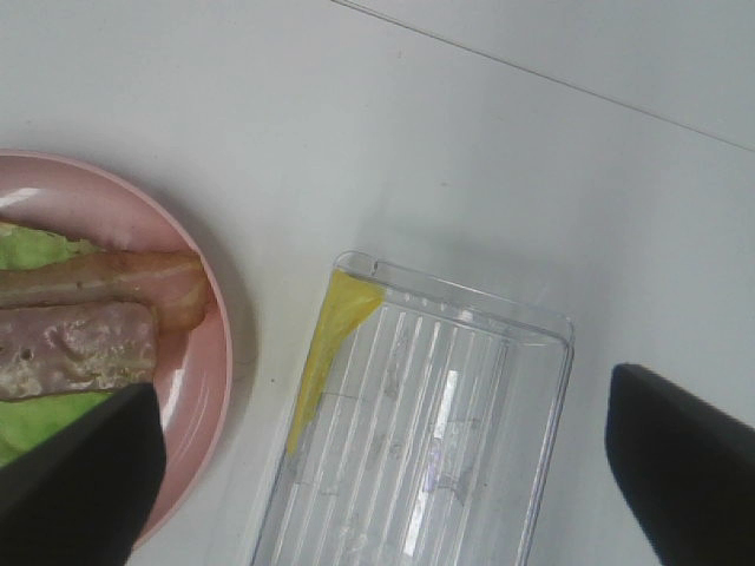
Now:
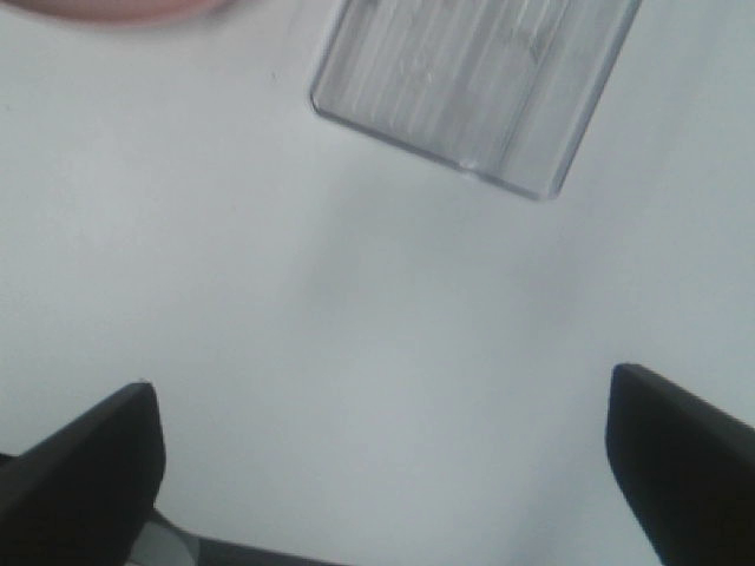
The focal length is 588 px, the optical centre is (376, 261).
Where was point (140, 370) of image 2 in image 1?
out of view
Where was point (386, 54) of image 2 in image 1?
[315, 526]
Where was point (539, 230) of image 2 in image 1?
out of view
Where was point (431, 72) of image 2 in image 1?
[361, 534]
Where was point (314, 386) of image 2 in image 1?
out of view
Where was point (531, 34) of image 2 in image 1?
[455, 477]
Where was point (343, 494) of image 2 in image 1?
out of view
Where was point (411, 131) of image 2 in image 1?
out of view
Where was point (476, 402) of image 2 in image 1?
out of view
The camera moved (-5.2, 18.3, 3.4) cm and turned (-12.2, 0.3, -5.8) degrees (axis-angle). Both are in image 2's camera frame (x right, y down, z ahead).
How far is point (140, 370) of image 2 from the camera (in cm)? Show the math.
In image 1: out of view, so can't triangulate
Depth ≈ 32.0 cm
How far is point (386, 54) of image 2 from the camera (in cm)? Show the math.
In image 1: (315, 526)
Lens distortion: small
With the camera's turn undone = (315, 526) rotated by (12.2, -0.3, 5.8) degrees = (297, 380)
Parallax in y = 380 - 54 = 326 px
Pixels from centre = 380 - 261 = 119 px
Depth = (focal length · move down - pixels from centre · move ahead) / parallax = (588 · 18.3 - 119 · 3.4) / 326 = (10760.4 - 404.6) / 326 = 10355.8 / 326 = 31.8 cm
